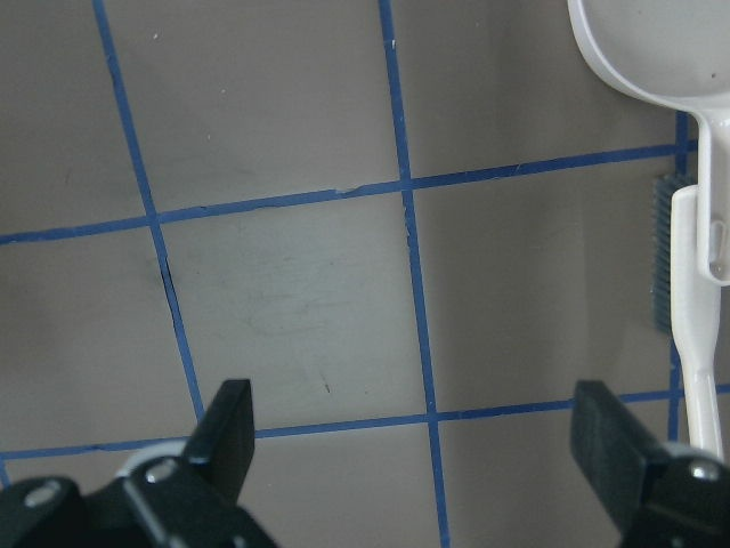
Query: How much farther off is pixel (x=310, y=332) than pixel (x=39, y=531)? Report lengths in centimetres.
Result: 42.3 centimetres
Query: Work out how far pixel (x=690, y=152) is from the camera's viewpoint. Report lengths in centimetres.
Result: 46.0 centimetres
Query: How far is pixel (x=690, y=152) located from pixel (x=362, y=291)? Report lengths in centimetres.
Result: 31.6 centimetres
